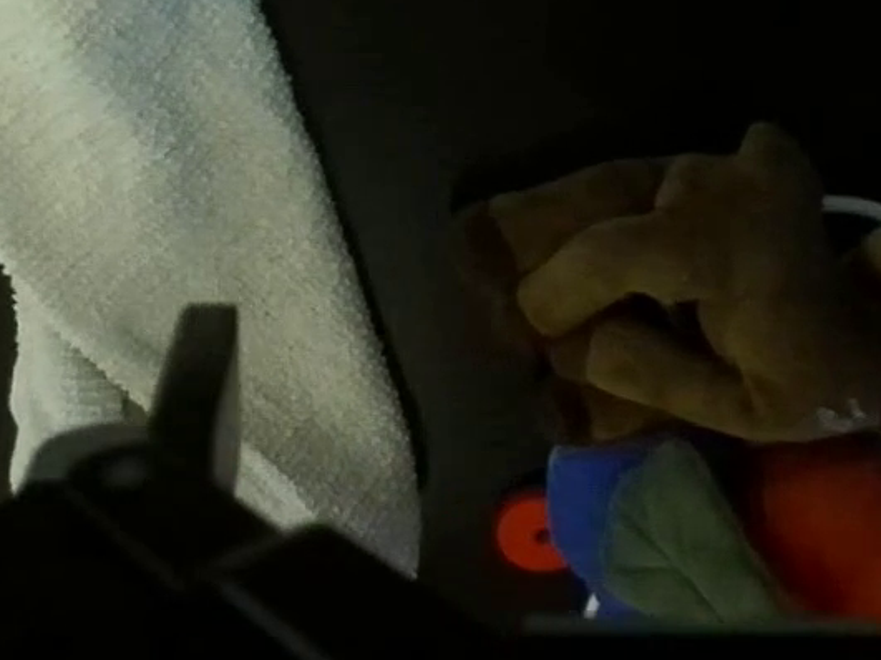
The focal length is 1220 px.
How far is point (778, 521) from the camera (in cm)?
38.0
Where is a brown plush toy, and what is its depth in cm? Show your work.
Position in the image: (697, 310)
Edge pixels: (717, 156), (791, 440)
Size in pixels = √((791 - 717)² + (440 - 156)²) = 293 px
Real size ≈ 9.0 cm
Depth = focal length × real size / size in pixels = 1220 × 9.0 / 293 = 37.5 cm
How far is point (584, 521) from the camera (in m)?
0.400
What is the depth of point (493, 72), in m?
0.412
